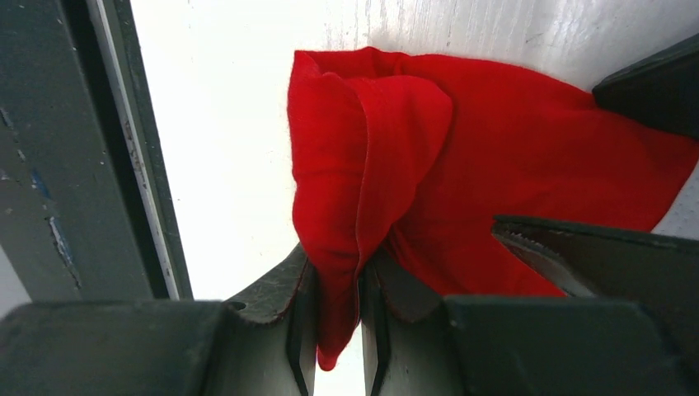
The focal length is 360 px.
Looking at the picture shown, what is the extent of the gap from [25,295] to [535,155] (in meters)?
0.378

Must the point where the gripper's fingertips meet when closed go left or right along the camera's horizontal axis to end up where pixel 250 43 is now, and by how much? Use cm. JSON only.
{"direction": "left", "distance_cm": 3.2}

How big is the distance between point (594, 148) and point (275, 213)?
4.88 inches

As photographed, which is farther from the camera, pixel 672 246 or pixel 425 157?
pixel 425 157

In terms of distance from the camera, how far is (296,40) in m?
0.125

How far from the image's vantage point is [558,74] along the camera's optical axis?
105mm

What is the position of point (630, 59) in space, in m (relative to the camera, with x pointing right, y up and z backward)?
(0.079, 0.038, -0.098)

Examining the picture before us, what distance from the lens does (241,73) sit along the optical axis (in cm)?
13.7

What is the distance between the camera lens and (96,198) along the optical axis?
0.667 ft

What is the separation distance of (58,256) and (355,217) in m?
0.248

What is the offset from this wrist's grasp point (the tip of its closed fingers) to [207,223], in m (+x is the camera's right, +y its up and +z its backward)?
(-0.068, 0.005, -0.034)

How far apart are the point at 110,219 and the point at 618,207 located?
0.245 metres

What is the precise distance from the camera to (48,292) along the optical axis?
0.890 feet

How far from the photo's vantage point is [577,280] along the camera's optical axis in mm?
70

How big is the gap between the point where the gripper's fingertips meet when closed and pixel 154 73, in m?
0.106

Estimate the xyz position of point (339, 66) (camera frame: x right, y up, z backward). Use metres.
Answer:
(-0.002, 0.040, -0.108)

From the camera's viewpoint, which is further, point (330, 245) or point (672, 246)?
point (330, 245)

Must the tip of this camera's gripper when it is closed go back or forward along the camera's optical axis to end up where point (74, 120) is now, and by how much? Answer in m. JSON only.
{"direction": "forward", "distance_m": 0.029}

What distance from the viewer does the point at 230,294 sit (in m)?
0.205

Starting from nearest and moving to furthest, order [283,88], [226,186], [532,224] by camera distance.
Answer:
[532,224] < [283,88] < [226,186]

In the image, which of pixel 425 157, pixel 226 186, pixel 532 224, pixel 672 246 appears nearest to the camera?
pixel 672 246

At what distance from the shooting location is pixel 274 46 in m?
0.129

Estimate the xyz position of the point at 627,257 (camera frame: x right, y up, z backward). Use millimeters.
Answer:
(48, -10, -60)

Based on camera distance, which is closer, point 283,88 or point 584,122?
point 584,122

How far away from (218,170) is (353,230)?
0.303 ft

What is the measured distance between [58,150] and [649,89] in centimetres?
25.6

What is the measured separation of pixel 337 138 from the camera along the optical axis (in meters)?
0.090
